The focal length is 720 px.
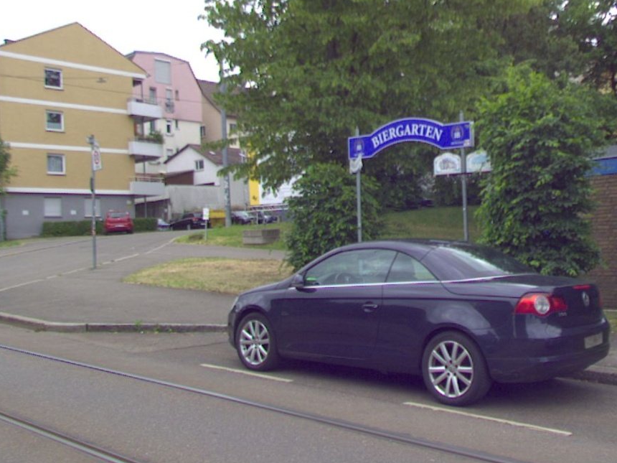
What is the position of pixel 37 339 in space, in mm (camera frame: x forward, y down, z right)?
(10817, 1494, -3840)

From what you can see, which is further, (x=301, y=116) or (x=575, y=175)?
(x=301, y=116)

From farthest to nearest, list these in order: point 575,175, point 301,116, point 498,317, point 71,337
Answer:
point 301,116 → point 71,337 → point 575,175 → point 498,317

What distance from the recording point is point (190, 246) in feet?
108

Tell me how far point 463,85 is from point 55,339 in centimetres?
1012

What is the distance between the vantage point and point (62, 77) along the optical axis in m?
49.4

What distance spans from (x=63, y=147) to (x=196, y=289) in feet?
120

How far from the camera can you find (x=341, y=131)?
45.8 feet

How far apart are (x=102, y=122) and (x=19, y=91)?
5.68 meters

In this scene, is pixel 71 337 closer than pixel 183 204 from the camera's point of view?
Yes

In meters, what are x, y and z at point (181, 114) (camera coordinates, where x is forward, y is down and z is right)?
(77.44, -12.02, -13.21)

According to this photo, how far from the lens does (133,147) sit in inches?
2050

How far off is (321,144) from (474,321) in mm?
9396

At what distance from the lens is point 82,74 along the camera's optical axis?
50.4 metres

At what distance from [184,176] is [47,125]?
18.0 meters

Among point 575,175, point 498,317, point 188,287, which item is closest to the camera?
point 498,317

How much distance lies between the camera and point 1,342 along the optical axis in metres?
10.4

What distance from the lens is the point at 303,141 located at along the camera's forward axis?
17.2m

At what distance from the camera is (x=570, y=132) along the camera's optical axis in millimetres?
9383

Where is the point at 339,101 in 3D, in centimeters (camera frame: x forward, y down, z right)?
(1341, -237, 61)

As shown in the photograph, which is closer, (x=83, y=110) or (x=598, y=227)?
(x=598, y=227)

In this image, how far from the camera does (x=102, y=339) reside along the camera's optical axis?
35.7 ft

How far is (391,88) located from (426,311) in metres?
8.26
